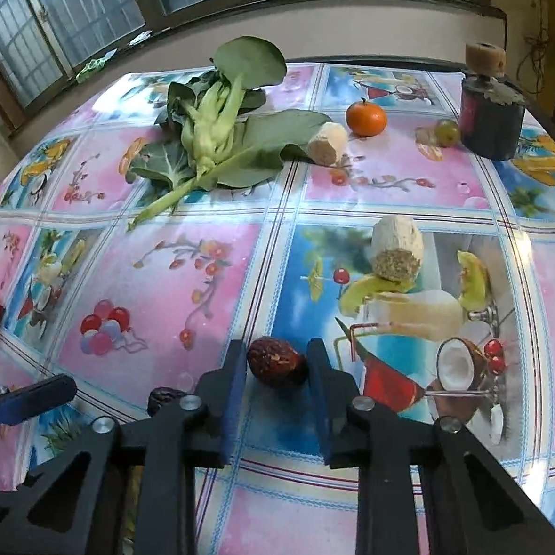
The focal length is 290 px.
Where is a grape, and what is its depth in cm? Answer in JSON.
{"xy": [447, 132], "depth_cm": 16.5}
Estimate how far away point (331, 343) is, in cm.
11.9
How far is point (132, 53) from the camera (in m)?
0.792
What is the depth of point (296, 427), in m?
0.103
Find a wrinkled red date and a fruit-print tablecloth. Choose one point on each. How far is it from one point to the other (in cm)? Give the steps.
Wrinkled red date: pixel (278, 361), depth ≈ 10.7 cm
Fruit-print tablecloth: pixel (165, 287), depth ≈ 15.7 cm
Offset across the image ≈ 6.9 cm
Depth offset = 15.7 − 10.7 = 5.0 cm
Total distance = √(offset across the image² + depth offset²) = √(6.9² + 5.0²) = 8.5 cm
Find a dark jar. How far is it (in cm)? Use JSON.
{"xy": [492, 117], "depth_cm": 13.4}
